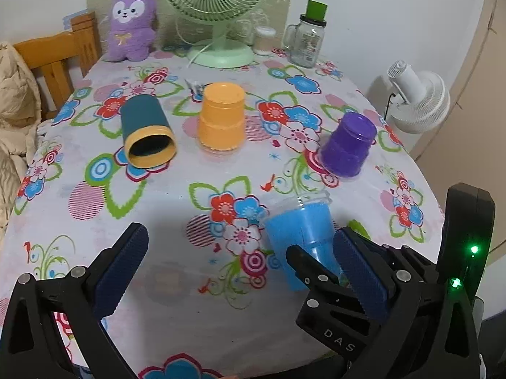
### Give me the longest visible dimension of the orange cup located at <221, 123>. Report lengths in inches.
3.6 in.

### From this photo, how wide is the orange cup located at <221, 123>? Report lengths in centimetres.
5.8 cm.

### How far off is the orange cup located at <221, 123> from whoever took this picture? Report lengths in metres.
0.275 m.

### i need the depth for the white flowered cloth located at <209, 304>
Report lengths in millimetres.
181 mm.

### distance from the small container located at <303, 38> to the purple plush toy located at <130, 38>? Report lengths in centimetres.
44.2 cm.

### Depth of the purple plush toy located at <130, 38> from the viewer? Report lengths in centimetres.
44.7 cm.

